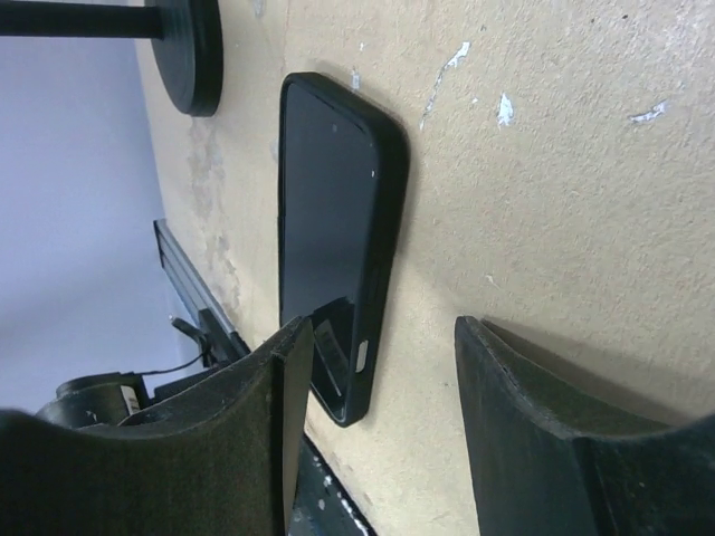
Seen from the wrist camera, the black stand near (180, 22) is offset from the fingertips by 117 mm to the left.
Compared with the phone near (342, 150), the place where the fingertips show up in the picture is lower.
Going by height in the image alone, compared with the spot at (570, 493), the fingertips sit higher.
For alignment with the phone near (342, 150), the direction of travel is left.
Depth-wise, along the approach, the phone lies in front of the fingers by 57 mm.
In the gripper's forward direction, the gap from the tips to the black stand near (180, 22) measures 201 mm.
